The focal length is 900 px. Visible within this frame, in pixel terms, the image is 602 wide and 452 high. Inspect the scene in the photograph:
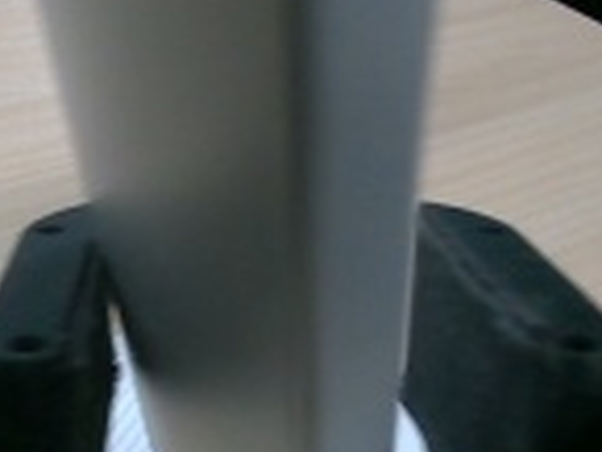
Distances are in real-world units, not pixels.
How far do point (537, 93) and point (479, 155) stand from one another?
0.082 meters

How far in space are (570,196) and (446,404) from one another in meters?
0.338

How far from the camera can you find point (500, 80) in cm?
49.5

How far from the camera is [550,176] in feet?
1.389

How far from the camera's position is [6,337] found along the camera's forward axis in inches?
2.92

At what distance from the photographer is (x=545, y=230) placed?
38.9cm

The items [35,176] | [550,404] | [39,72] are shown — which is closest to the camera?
[550,404]

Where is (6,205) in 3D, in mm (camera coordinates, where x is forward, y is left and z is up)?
(342, 116, 8)

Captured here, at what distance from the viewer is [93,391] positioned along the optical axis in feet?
0.251

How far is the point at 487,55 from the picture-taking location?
51.4cm

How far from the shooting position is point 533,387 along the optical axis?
77mm

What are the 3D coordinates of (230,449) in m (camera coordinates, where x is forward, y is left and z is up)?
(0.086, 0.007, -0.021)

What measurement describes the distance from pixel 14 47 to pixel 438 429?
399mm

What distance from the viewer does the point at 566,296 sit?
86mm

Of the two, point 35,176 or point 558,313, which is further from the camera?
point 35,176

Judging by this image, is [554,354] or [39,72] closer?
[554,354]

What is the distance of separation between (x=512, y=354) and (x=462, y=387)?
0.011 meters

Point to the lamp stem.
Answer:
(247, 130)
